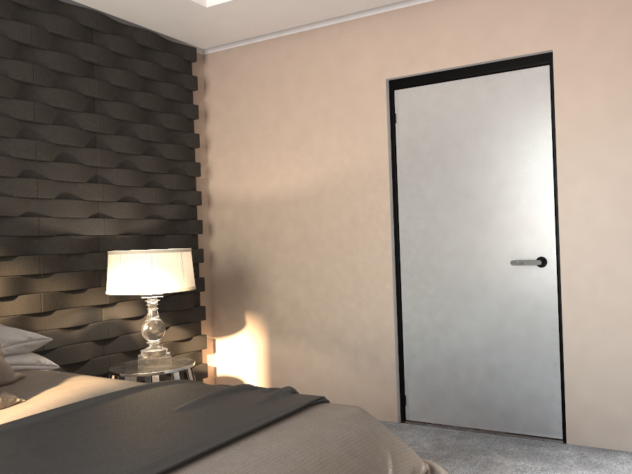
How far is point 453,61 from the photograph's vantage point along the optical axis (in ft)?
11.3

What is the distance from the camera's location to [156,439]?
1594 mm

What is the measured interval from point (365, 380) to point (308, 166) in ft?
4.67

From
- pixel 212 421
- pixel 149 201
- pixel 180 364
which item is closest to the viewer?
pixel 212 421

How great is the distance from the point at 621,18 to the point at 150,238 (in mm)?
2994

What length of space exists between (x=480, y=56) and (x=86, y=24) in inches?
88.5

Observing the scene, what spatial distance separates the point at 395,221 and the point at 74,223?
1834 millimetres

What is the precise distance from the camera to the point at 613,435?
2975 mm

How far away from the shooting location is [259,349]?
4.25m

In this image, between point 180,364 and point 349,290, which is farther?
point 349,290

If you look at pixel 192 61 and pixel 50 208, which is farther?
pixel 192 61

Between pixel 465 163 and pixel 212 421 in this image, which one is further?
pixel 465 163

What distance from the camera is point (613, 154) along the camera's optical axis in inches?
117

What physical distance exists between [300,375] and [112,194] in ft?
5.39

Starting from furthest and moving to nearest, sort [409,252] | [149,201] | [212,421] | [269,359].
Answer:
[269,359] → [149,201] → [409,252] → [212,421]

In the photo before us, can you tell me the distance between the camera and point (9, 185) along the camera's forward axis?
10.5ft

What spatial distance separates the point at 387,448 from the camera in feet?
6.13

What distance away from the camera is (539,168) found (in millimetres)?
3216

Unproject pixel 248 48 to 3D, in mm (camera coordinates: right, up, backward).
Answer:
(-462, 1303, -4270)

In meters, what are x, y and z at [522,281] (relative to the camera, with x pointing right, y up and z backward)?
(1.14, -0.25, -3.28)

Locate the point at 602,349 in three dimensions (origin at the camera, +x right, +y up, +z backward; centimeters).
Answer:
(147, -58, -300)

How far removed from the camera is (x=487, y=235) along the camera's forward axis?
3.38 metres

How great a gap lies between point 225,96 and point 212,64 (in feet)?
0.89
